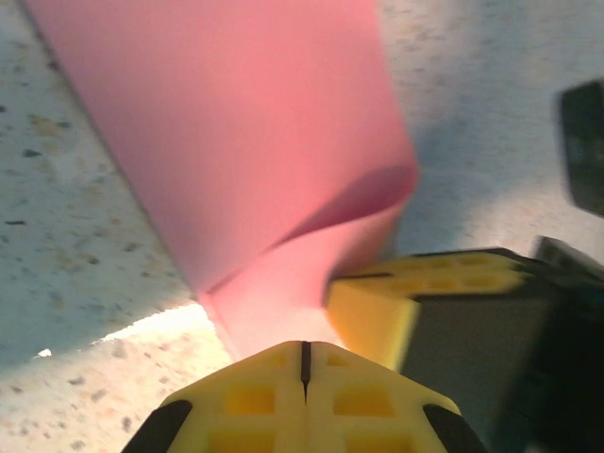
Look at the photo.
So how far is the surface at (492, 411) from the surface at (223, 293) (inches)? ~3.5 in
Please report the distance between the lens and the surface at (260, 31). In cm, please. ~9.9 cm
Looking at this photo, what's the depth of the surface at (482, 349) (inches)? ~4.1 in
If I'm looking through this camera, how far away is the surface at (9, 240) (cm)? ~7.8 cm
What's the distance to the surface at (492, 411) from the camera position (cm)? ~10.9 cm
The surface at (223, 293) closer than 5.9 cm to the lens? no
